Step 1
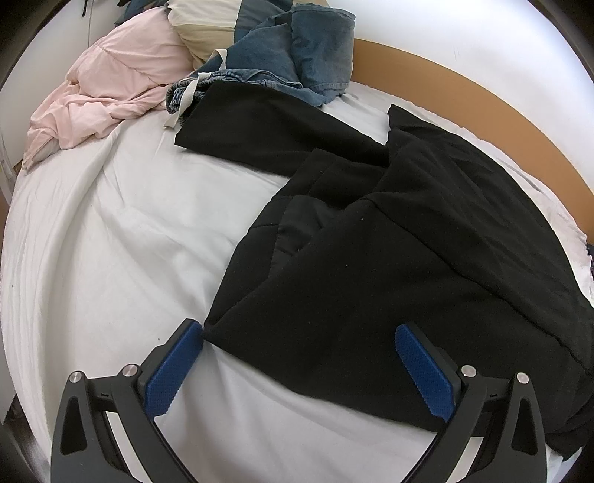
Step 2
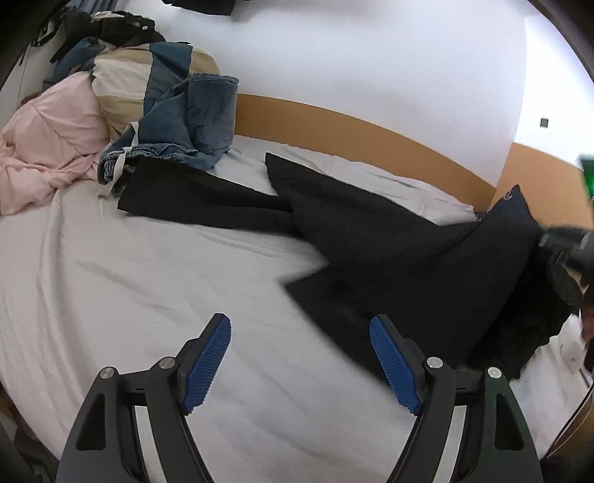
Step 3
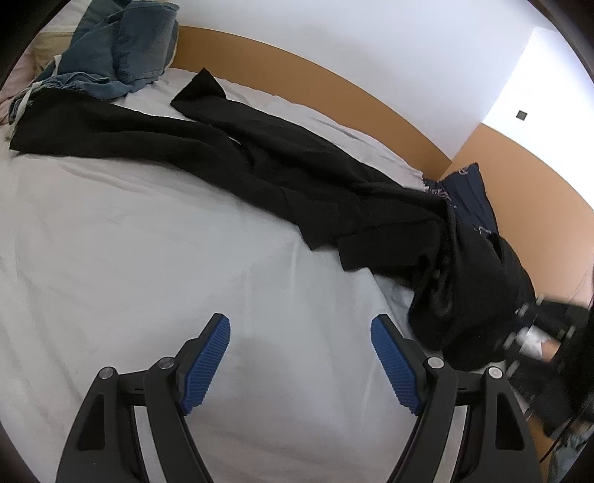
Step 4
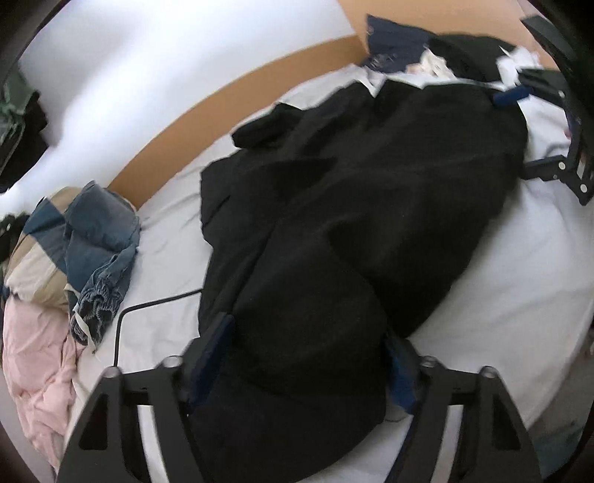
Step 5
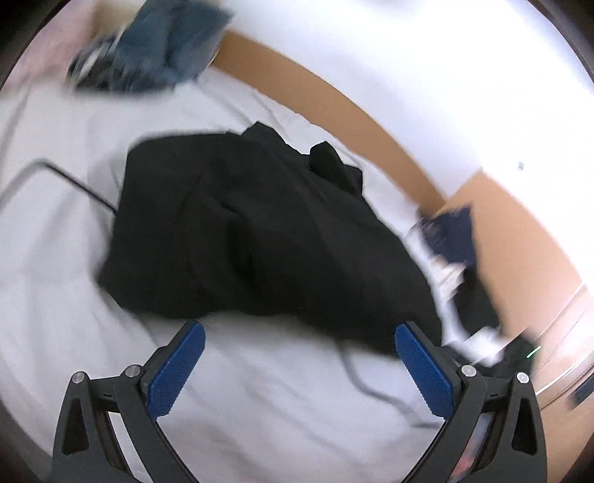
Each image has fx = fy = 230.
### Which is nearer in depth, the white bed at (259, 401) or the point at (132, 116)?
Between the white bed at (259, 401) and the point at (132, 116), the lens is nearest to the white bed at (259, 401).

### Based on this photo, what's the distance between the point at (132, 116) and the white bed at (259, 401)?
A string stretched from the point at (132, 116) to the white bed at (259, 401) would measure 36.6 cm.

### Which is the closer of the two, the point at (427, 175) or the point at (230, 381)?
From the camera's viewpoint, the closer of the point at (427, 175) and the point at (230, 381) is the point at (230, 381).

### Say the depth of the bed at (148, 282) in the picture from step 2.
The camera sees the bed at (148, 282) in the picture from step 2 at a depth of 18.4 cm.

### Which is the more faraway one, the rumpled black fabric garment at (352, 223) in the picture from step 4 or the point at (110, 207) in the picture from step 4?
Of the rumpled black fabric garment at (352, 223) in the picture from step 4 and the point at (110, 207) in the picture from step 4, the one farther from the camera is the point at (110, 207) in the picture from step 4.

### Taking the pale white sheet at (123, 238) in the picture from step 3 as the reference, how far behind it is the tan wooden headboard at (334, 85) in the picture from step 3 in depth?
The front-to-back separation from the pale white sheet at (123, 238) in the picture from step 3 back to the tan wooden headboard at (334, 85) in the picture from step 3 is 64.1 cm.

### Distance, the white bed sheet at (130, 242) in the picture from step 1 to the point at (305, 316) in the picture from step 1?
The straight-line distance between the white bed sheet at (130, 242) in the picture from step 1 and the point at (305, 316) in the picture from step 1 is 13.0 cm.

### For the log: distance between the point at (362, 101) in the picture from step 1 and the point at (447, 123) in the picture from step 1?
Measured point to point, the point at (362, 101) in the picture from step 1 and the point at (447, 123) in the picture from step 1 are 35.4 cm apart.

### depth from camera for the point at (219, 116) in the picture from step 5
The estimated depth of the point at (219, 116) in the picture from step 5 from the camera is 37.2 cm.

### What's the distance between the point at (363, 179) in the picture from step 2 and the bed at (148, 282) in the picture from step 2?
In the real scene, the point at (363, 179) in the picture from step 2 and the bed at (148, 282) in the picture from step 2 are separated by 74.6 cm, point to point.

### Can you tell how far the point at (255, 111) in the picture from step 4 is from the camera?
The scene depth at the point at (255, 111) in the picture from step 4 is 89.2 cm.

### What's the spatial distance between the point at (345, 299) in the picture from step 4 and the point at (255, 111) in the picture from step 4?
The estimated distance from the point at (255, 111) in the picture from step 4 to the point at (345, 299) in the picture from step 4 is 106.9 cm.

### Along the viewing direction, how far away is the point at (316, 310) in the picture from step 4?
The point at (316, 310) in the picture from step 4 is at a depth of 9.5 cm.

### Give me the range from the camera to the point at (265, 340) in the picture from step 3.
The point at (265, 340) in the picture from step 3 has a depth from the camera of 13.3 cm.

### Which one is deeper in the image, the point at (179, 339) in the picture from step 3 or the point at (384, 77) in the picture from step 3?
When the point at (384, 77) in the picture from step 3 and the point at (179, 339) in the picture from step 3 are compared by camera distance, the farther is the point at (384, 77) in the picture from step 3.

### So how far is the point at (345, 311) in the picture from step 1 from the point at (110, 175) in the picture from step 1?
From the point at (345, 311) in the picture from step 1 to the point at (110, 175) in the picture from step 1 it is 27.1 cm.

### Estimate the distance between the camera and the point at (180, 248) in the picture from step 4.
The point at (180, 248) in the picture from step 4 lies at roughly 33.2 cm from the camera.

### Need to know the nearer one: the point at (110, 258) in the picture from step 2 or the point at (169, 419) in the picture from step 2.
Between the point at (110, 258) in the picture from step 2 and the point at (169, 419) in the picture from step 2, the one that comes first in depth is the point at (169, 419) in the picture from step 2.

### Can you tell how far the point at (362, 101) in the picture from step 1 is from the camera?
Relative to the camera, the point at (362, 101) in the picture from step 1 sits at a depth of 50.3 cm.

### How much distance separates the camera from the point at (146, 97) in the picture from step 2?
The photo places the point at (146, 97) in the picture from step 2 at a depth of 37.8 cm.

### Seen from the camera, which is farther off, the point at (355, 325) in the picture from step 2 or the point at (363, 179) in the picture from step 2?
Comparing the point at (363, 179) in the picture from step 2 and the point at (355, 325) in the picture from step 2, the more distant object is the point at (363, 179) in the picture from step 2.

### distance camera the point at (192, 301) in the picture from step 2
The distance between the lens and the point at (192, 301) in the picture from step 2 is 18.3 cm.

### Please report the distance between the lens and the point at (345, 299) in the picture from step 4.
The z-distance from the camera to the point at (345, 299) in the picture from step 4 is 9.4 cm.

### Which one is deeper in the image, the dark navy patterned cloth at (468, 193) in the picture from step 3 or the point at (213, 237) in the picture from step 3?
Of the two, the point at (213, 237) in the picture from step 3 and the dark navy patterned cloth at (468, 193) in the picture from step 3, the farther is the dark navy patterned cloth at (468, 193) in the picture from step 3.

